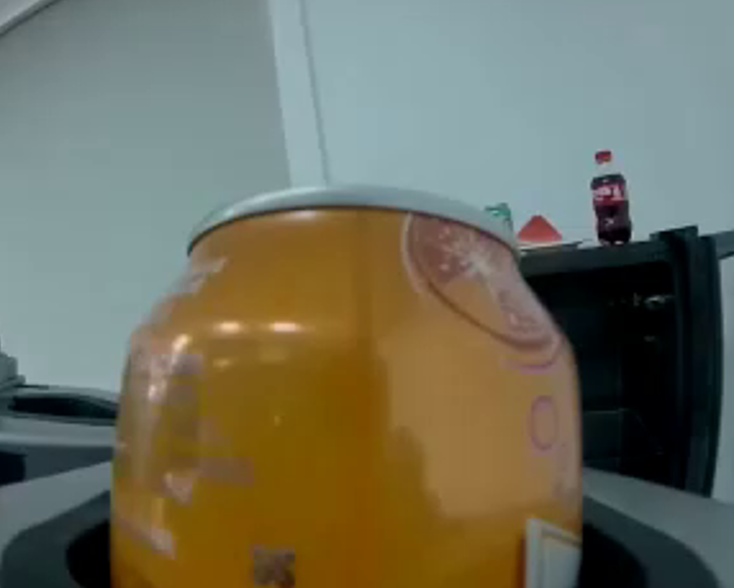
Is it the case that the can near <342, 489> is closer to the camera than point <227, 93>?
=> Yes
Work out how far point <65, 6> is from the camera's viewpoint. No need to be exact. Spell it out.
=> One thousand two hundred twenty-one millimetres
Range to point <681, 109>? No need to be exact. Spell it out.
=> Eight hundred fifty-two millimetres
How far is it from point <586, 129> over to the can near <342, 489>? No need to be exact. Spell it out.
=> One thousand one hundred sixty-three millimetres
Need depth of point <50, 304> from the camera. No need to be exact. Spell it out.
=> One thousand two hundred eighty-one millimetres
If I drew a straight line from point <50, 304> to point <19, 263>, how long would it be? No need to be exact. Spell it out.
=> Two hundred seventy-two millimetres
